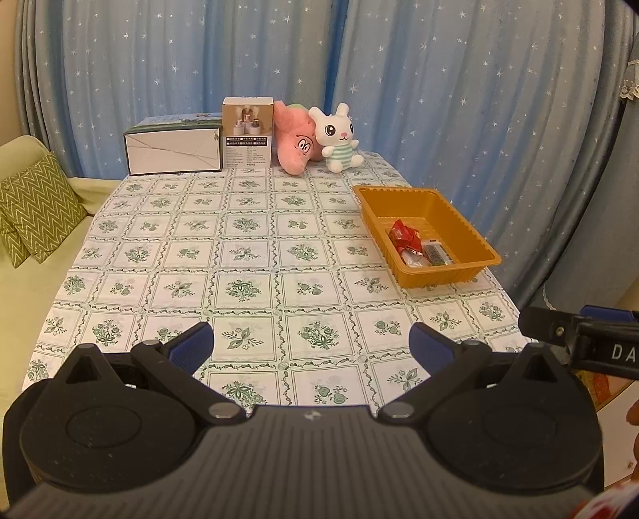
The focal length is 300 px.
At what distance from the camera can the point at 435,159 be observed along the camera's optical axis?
3.353ft

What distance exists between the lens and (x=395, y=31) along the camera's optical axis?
734 mm

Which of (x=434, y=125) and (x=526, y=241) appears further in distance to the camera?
(x=526, y=241)

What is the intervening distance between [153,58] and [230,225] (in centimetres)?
83.4

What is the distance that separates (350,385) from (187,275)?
0.974ft

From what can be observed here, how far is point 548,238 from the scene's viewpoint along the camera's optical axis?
106.0 cm

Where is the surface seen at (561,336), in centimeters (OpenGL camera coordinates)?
(14.1, -4.7, -11.9)

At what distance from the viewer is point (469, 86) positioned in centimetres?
81.5

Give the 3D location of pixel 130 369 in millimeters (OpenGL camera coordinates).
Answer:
(-59, -38, -79)

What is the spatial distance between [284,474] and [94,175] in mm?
1581

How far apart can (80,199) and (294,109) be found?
3.537 feet

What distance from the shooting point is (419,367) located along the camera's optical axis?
35.3 centimetres

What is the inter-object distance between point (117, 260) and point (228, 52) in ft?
2.681

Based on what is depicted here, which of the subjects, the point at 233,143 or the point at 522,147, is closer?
the point at 233,143

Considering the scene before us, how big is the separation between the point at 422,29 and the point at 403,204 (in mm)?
665

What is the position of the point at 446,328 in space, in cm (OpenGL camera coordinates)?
(20.4, -11.5, -40.9)

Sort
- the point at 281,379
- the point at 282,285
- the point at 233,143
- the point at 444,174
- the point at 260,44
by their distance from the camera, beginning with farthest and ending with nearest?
1. the point at 444,174
2. the point at 260,44
3. the point at 233,143
4. the point at 282,285
5. the point at 281,379

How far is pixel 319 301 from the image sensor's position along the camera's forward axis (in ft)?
1.428

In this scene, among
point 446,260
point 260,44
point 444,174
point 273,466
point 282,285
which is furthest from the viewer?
point 444,174

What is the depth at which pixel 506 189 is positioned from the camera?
3.479 feet

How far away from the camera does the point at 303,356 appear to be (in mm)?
359

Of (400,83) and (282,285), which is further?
(400,83)

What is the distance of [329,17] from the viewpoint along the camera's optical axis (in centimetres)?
70.1
